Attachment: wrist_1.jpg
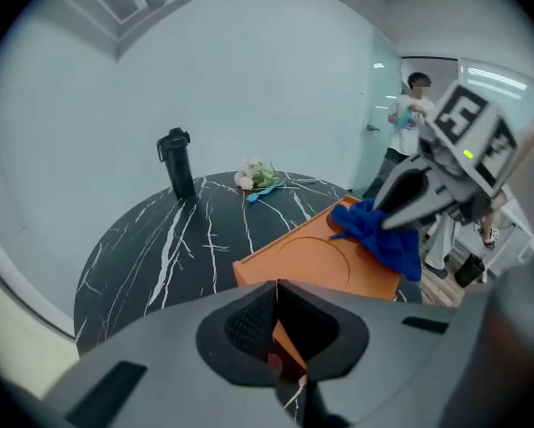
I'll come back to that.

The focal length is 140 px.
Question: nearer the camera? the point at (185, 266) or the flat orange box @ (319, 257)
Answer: flat orange box @ (319, 257)

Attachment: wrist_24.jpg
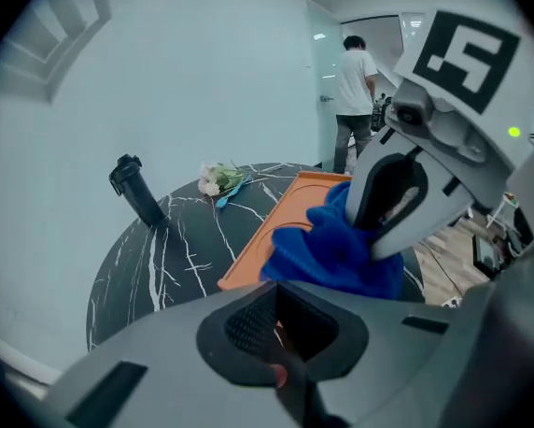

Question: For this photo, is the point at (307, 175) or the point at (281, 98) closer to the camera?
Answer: point at (307, 175)

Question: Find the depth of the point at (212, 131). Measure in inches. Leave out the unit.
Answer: 38.4

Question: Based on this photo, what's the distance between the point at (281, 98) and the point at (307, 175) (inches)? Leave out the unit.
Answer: 55.5

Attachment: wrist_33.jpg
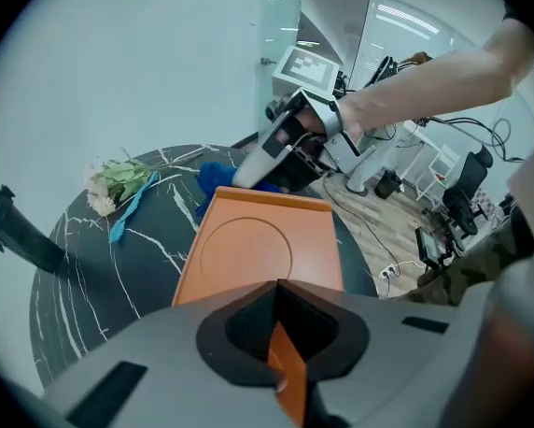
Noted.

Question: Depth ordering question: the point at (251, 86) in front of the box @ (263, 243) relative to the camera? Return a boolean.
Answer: false

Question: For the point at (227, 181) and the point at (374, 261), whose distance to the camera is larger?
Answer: point at (374, 261)

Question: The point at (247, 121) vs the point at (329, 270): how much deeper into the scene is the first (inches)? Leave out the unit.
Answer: 55.0

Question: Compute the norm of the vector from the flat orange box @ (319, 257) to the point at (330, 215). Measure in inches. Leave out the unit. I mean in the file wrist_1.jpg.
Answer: 3.3

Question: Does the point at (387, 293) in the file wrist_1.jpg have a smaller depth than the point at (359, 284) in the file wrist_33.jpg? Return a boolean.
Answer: true

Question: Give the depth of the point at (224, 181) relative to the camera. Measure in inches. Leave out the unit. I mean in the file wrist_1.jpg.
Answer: 21.4

